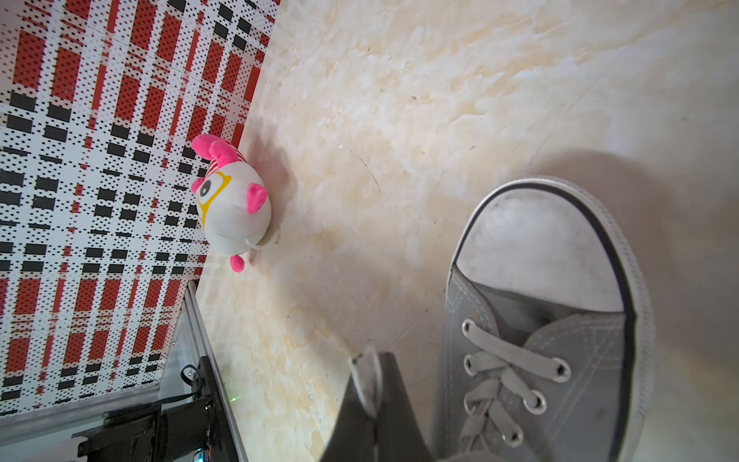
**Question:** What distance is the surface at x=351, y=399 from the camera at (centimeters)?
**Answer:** 7.4 centimeters from the camera.

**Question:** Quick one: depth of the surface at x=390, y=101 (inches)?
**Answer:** I'd say 9.8 inches.

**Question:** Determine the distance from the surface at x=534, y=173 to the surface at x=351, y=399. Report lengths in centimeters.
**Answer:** Around 15.4 centimeters, point to point.

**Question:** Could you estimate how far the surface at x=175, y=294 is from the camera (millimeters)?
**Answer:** The depth is 622 millimeters.

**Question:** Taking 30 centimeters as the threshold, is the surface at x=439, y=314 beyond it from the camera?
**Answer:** No.

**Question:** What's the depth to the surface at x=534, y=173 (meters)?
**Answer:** It's about 0.157 meters away.

